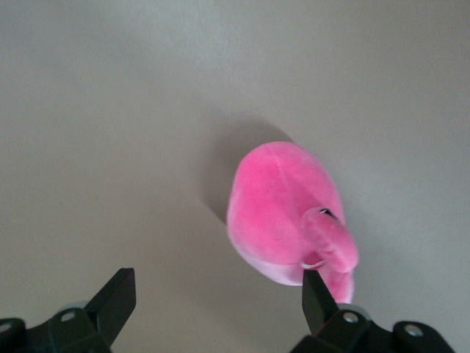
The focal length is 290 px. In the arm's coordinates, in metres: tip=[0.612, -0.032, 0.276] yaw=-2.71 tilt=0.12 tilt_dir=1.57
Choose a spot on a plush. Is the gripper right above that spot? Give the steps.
Plush: pixel (286, 222)
Where the gripper would land: (235, 206)
Gap right in the image ≈ 0.053 m
Gap up in the image ≈ -0.004 m
Image right, in the arm's axes = (cos(yaw), sin(yaw)) = (cos(-2.71), sin(-2.71)) = (-0.908, -0.418)
Image up, in the arm's axes = (-sin(yaw), cos(yaw)) = (0.418, -0.908)
Move = gap right × image right + gap up × image up = 0.053 × (-0.908, -0.418) + (-0.004) × (0.418, -0.908) = (-0.050, -0.019) m
Goal = tip + move = (0.612, -0.032) + (-0.050, -0.019) = (0.562, -0.051) m
Distance to move = √((-0.050)² + (-0.019)²) = 0.053 m
Lined up (within 0.02 m)? 0.053 ≥ 0.02, so no
